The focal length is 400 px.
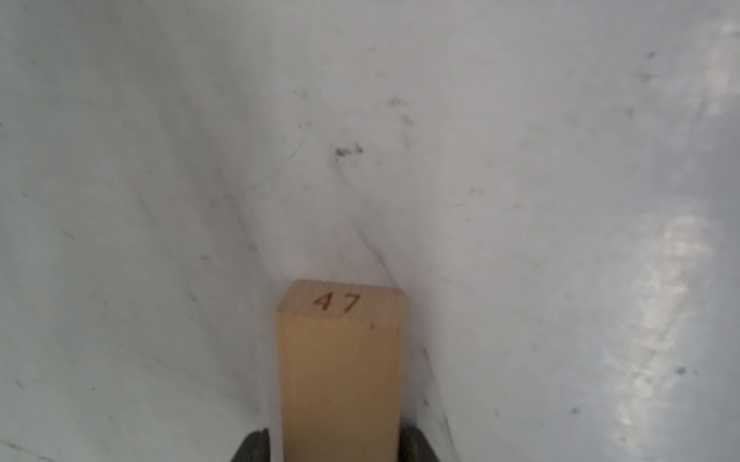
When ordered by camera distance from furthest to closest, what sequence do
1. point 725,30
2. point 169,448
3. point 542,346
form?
1. point 169,448
2. point 542,346
3. point 725,30

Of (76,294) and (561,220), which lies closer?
(561,220)

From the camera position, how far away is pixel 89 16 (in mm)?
73

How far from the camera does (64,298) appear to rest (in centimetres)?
9.7

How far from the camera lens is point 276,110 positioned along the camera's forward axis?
0.243 feet

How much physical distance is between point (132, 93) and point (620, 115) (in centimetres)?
8.9

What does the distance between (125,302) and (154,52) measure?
0.057 metres

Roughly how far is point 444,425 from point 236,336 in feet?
0.170

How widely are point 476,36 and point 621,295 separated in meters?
0.050

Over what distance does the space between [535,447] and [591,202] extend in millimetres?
52

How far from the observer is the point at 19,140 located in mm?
84

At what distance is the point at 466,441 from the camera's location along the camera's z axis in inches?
3.63

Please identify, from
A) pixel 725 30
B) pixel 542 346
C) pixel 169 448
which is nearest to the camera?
pixel 725 30

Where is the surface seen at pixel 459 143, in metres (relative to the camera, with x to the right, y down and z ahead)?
(0.015, -0.014, 0.071)

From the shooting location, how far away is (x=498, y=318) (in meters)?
0.081

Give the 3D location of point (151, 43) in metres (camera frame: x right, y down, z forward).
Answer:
(-0.043, -0.034, 0.073)

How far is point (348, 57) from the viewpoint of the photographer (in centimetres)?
6.9

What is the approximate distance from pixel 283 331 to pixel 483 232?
41 millimetres

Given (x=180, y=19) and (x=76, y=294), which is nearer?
(x=180, y=19)

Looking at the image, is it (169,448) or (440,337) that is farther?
(169,448)

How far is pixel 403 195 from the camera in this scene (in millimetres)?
76

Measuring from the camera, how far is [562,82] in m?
0.066

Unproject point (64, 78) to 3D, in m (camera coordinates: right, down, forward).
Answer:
(-0.065, -0.030, 0.078)
